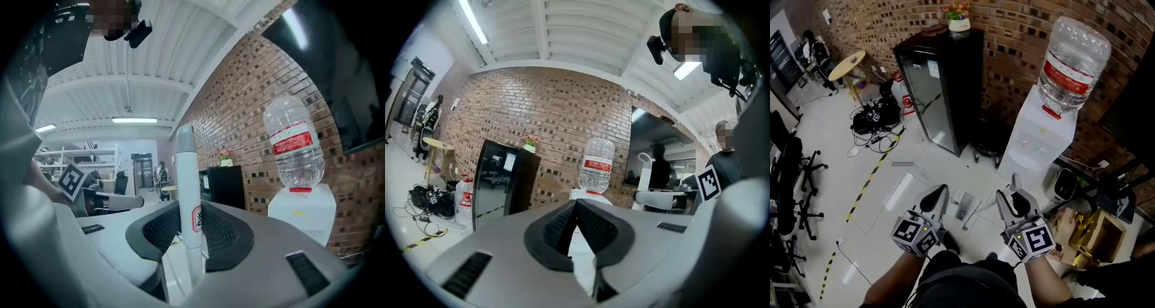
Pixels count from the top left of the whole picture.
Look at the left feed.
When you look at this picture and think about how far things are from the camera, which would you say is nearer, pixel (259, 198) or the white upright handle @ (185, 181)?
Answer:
the white upright handle @ (185, 181)
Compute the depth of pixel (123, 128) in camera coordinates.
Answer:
109.7 in
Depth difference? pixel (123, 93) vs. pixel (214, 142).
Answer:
13.1 in
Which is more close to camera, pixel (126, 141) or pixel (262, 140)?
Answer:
pixel (262, 140)
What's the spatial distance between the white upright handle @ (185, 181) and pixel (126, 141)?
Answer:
176.2 in
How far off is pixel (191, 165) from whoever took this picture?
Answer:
3.6 in
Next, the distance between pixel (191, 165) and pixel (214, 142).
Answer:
49.5 in
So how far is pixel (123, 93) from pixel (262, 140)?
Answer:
109.7 in
